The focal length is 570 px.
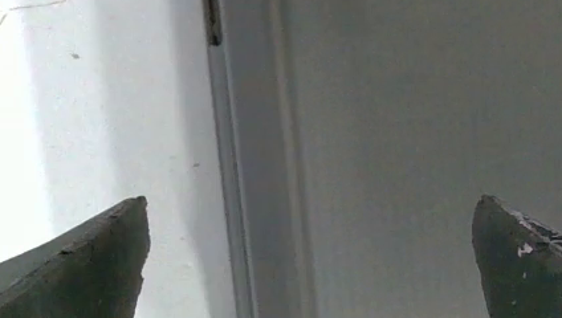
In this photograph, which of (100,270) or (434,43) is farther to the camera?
(434,43)

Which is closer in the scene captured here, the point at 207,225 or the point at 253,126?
the point at 253,126

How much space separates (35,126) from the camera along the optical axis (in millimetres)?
270

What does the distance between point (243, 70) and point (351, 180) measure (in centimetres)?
5.4

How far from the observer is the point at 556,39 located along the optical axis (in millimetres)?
215

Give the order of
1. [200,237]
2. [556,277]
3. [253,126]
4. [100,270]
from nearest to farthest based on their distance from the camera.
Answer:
[556,277] < [100,270] < [253,126] < [200,237]

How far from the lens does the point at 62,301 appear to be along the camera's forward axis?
0.102 m

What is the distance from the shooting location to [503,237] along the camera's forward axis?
12.3 cm

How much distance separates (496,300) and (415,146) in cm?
8.5

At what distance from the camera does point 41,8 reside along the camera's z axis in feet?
0.872

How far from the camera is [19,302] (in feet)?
0.289

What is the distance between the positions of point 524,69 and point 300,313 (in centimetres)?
12.4

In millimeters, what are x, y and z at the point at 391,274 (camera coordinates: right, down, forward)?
(41, 42, 208)

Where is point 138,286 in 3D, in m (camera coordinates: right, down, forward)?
(-0.034, 0.031, 0.142)

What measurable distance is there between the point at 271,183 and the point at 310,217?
18mm

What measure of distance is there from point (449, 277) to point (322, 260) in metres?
0.052

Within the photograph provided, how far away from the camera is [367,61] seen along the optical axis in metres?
0.198

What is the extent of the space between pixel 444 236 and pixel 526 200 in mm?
38

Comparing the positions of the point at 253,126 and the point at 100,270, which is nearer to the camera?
the point at 100,270

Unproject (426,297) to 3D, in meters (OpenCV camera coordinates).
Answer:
(0.055, 0.052, 0.212)

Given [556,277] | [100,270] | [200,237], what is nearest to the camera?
[556,277]

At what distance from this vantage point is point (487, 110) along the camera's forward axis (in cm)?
21.1

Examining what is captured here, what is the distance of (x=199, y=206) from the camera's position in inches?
11.44
